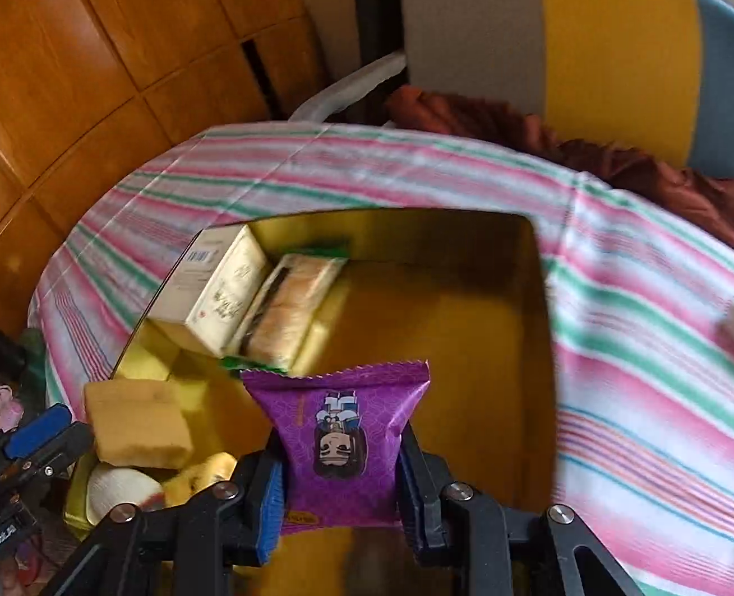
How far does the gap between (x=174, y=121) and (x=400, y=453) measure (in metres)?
1.047

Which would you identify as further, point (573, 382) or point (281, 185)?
point (281, 185)

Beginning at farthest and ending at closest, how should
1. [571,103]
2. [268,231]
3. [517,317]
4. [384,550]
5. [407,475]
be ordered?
[571,103] > [268,231] > [517,317] > [384,550] > [407,475]

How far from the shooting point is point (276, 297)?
24.5 centimetres

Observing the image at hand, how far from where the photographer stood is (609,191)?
285 mm

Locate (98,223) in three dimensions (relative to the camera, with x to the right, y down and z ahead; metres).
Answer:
(-0.536, -0.171, 0.534)

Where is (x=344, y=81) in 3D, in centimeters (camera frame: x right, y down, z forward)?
(-4.2, -50.7, 68.7)

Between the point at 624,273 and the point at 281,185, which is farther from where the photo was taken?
the point at 281,185

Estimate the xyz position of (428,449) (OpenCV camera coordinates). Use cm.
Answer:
(3.6, 8.5, 18.0)

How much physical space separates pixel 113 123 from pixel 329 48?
0.899 metres

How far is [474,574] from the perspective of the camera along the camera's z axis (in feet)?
0.149

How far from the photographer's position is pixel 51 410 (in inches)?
5.92

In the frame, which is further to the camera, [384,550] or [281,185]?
[281,185]

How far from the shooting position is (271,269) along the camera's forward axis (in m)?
0.301

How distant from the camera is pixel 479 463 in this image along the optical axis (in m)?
0.168

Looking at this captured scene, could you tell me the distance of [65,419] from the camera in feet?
0.517

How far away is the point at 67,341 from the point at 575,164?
0.674 meters

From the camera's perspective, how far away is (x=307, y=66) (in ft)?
3.610

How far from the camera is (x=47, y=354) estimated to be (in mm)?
316

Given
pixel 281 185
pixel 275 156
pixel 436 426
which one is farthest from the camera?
pixel 275 156

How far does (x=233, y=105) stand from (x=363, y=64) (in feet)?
1.419

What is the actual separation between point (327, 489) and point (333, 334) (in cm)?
16.0

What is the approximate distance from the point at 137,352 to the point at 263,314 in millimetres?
106
